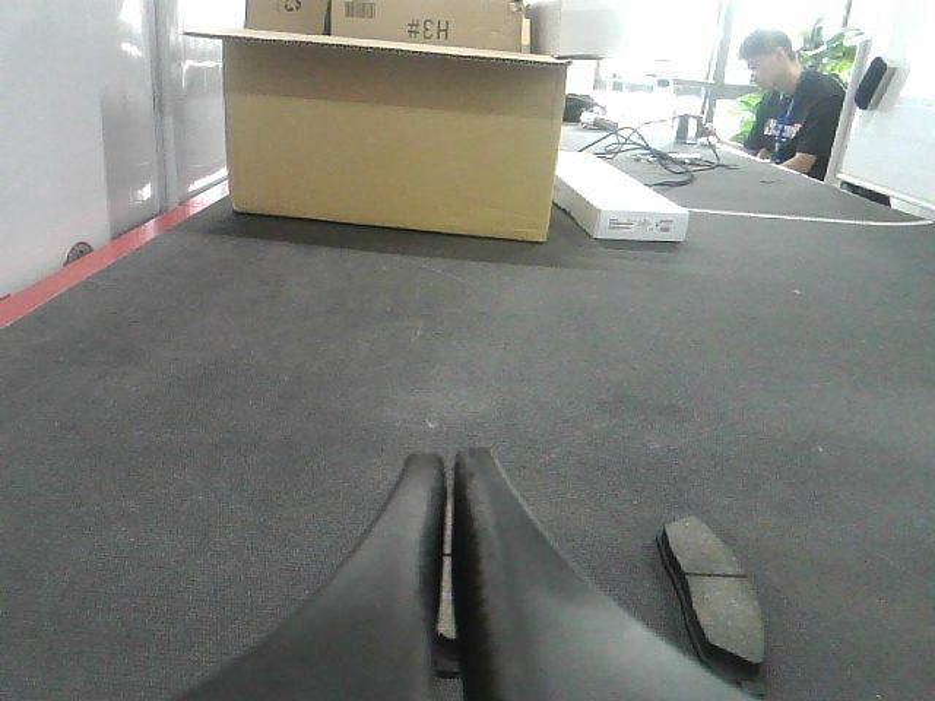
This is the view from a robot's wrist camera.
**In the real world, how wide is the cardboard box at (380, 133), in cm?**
24.9

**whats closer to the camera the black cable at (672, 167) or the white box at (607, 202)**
white box

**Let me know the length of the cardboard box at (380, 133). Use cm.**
45.2

